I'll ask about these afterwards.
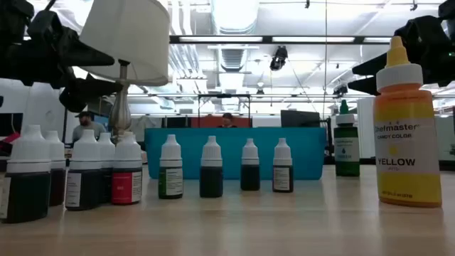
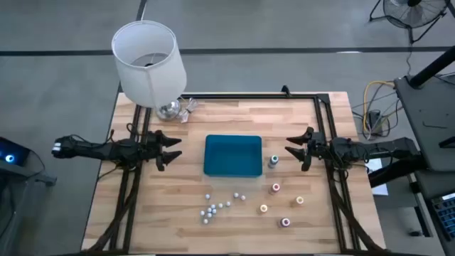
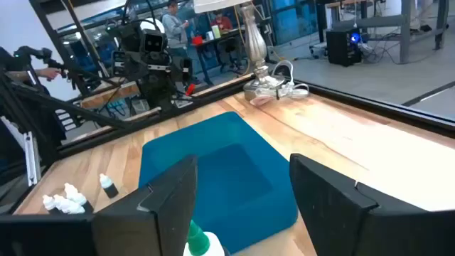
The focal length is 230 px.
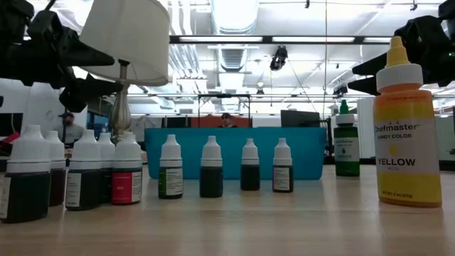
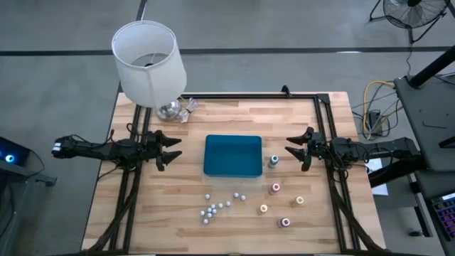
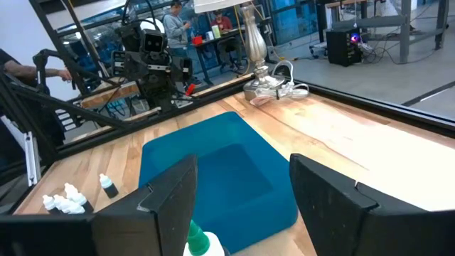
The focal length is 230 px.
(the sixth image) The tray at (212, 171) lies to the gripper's left.
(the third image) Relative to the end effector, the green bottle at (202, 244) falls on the left.
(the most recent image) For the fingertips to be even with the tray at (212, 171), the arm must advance 259 mm.
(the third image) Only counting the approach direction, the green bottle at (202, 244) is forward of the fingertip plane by 21 mm.
